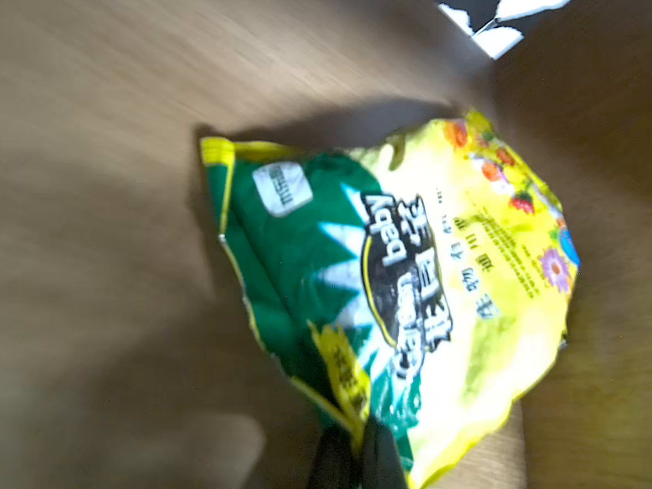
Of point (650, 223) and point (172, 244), point (650, 223) is higher.
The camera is 98mm above the shelf.
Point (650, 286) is 53mm above the shelf.
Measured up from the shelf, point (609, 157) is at 51mm.
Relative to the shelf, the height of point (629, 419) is 38mm.
